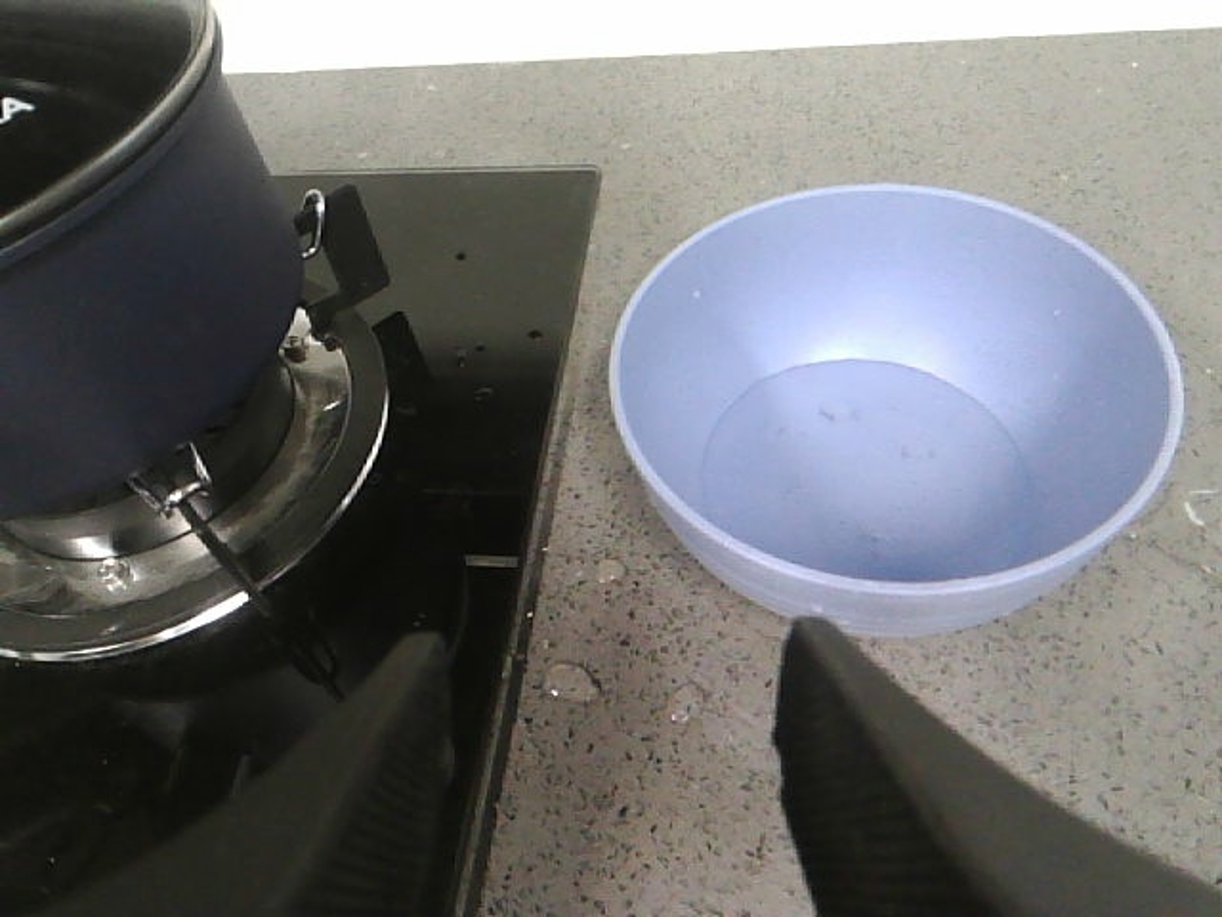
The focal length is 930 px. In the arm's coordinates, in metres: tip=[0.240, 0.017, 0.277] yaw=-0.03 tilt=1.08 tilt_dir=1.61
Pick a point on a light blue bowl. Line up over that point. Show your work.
Light blue bowl: pixel (898, 402)
Spot straight below the gripper: below the image
Gap right in the image ≈ 0.082 m
Gap up in the image ≈ 0.168 m
Image right, in the arm's axes = (cos(yaw), sin(yaw)) = (cos(-0.03), sin(-0.03)) = (1.000, -0.030)
Image up, in the arm's axes = (-sin(yaw), cos(yaw)) = (0.030, 1.000)
Move = gap right × image right + gap up × image up = 0.082 × (1.000, -0.030) + 0.168 × (0.030, 1.000) = (0.087, 0.166) m
New position = tip + move = (0.240, 0.017) + (0.087, 0.166) = (0.327, 0.183) m
Distance to move = √(0.087² + 0.166²) = 0.187 m
Lined up to begin with (within 0.02 m)? 0.187 ≥ 0.02, so no
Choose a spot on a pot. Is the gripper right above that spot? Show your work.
Pot: pixel (149, 256)
Spot straight below the gripper: below the image
Gap right in the image ≈ -0.118 m
Gap up in the image ≈ 0.140 m
Image right, in the arm's axes = (cos(yaw), sin(yaw)) = (cos(-0.03), sin(-0.03)) = (1.000, -0.030)
Image up, in the arm's axes = (-sin(yaw), cos(yaw)) = (0.030, 1.000)
Move = gap right × image right + gap up × image up = -0.118 × (1.000, -0.030) + 0.140 × (0.030, 1.000) = (-0.114, 0.144) m
New position = tip + move = (0.240, 0.017) + (-0.114, 0.144) = (0.126, 0.161) m
Distance to move = √((-0.114)² + 0.144²) = 0.184 m
Lined up (within 0.02 m)? 0.184 ≥ 0.02, so no
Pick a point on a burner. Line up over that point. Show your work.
Burner: pixel (111, 577)
Spot straight below the gripper: below the image
Gap right in the image ≈ -0.185 m
Gap up in the image ≈ 0.122 m
Image right, in the arm's axes = (cos(yaw), sin(yaw)) = (cos(-0.03), sin(-0.03)) = (1.000, -0.030)
Image up, in the arm's axes = (-sin(yaw), cos(yaw)) = (0.030, 1.000)
Move = gap right × image right + gap up × image up = -0.185 × (1.000, -0.030) + 0.122 × (0.030, 1.000) = (-0.181, 0.128) m
New position = tip + move = (0.240, 0.017) + (-0.181, 0.128) = (0.059, 0.145) m
Distance to move = √((-0.181)² + 0.128²) = 0.222 m
Lined up to begin with (within 0.02 m)? 0.222 ≥ 0.02, so no
